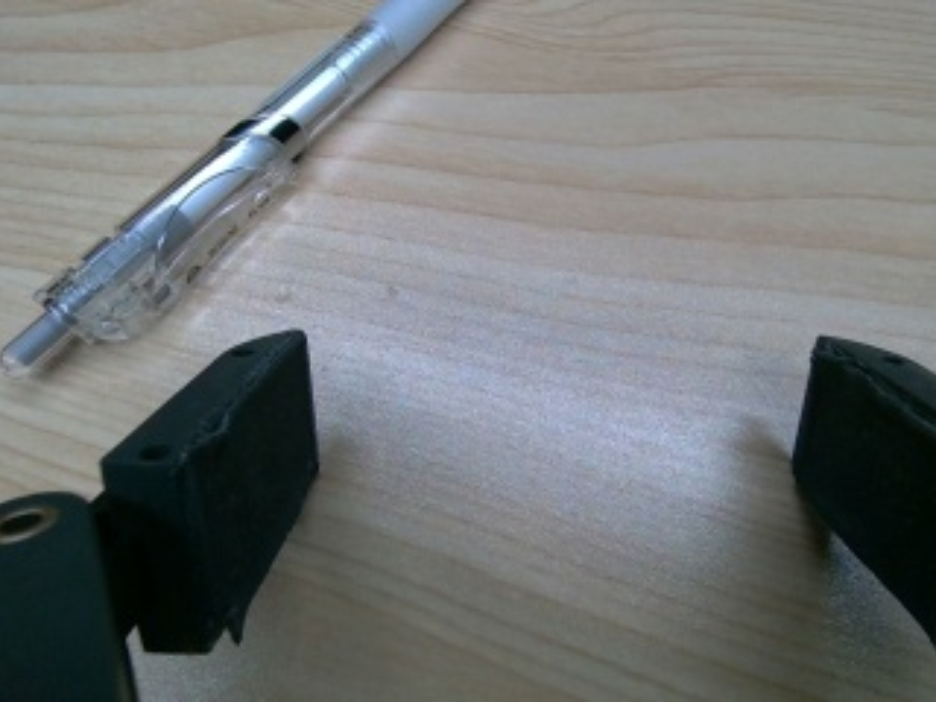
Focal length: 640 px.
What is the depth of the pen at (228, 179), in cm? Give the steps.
Actual span ≈ 1.4 cm
Endpoints: (206, 153), (255, 211)
Apparent span = √((255 − 206)² + (211 − 153)²) = 76 px
Distance from the camera = focal length × actual span / apparent span = 640 × 1.4 / 76 = 11.8 cm
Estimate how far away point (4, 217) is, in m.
0.12
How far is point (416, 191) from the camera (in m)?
0.13
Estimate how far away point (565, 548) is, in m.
0.10
